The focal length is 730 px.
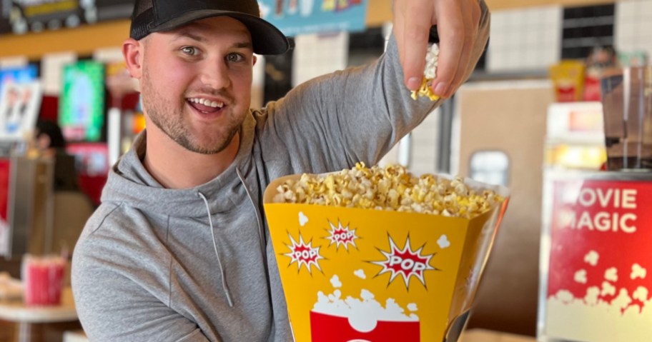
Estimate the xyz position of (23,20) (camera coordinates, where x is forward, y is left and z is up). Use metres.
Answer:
(6.28, 2.58, 1.29)

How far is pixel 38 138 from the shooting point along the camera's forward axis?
468 centimetres

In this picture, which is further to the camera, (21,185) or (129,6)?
(129,6)

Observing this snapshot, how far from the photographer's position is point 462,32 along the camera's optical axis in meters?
0.86

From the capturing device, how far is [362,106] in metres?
1.25

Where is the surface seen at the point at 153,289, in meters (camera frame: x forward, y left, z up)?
(1.16, 0.27, -0.19)

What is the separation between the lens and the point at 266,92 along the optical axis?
584 centimetres

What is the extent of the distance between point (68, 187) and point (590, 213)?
12.2 ft

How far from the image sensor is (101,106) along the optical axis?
6316 mm

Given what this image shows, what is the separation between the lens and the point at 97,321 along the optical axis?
1.21 metres

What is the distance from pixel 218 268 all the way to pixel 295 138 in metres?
0.28

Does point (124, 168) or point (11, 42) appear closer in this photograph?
point (124, 168)

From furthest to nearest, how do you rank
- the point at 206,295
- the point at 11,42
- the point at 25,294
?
the point at 11,42, the point at 25,294, the point at 206,295

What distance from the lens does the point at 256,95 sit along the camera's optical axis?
5.90 m

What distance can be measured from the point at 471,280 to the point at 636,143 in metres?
0.63

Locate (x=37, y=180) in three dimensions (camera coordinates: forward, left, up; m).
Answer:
(3.78, 1.49, -0.05)

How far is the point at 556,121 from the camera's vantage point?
385cm

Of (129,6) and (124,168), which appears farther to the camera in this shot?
(129,6)

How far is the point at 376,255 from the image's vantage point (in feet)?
2.64

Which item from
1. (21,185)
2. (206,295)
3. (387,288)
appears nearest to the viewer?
(387,288)

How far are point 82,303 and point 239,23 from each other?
1.77 ft

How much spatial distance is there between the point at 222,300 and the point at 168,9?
477mm

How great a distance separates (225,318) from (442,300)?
0.49 m
